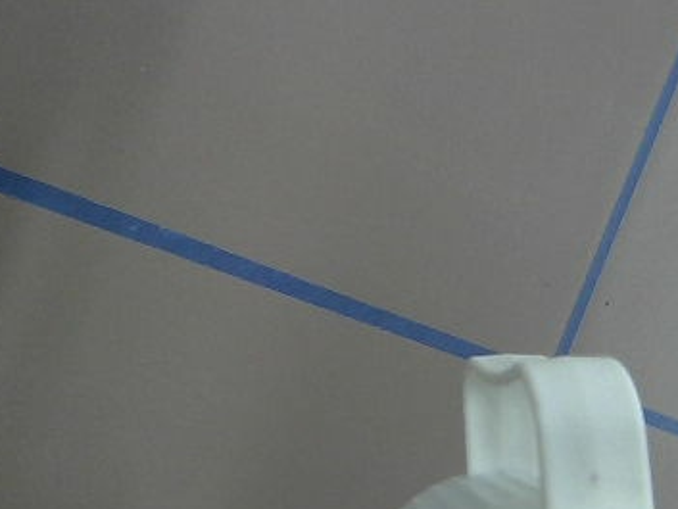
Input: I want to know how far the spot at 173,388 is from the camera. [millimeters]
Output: 409
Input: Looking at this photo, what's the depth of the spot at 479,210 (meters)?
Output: 0.486
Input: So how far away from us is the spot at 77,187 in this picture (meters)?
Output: 0.365
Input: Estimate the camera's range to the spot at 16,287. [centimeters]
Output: 36.0
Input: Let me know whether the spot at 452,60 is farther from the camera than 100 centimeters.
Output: Nope
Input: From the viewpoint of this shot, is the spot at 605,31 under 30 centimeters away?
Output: Nope
